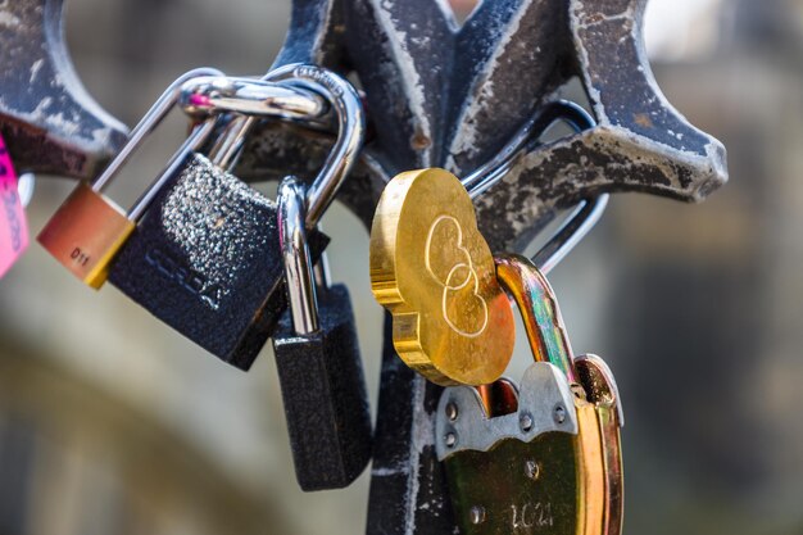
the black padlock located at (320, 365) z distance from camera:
31 cm.
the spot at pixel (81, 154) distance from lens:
34 cm.
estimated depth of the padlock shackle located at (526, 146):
33 cm.
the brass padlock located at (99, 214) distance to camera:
34 cm.
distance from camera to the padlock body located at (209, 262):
32 cm.
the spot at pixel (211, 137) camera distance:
34 cm.
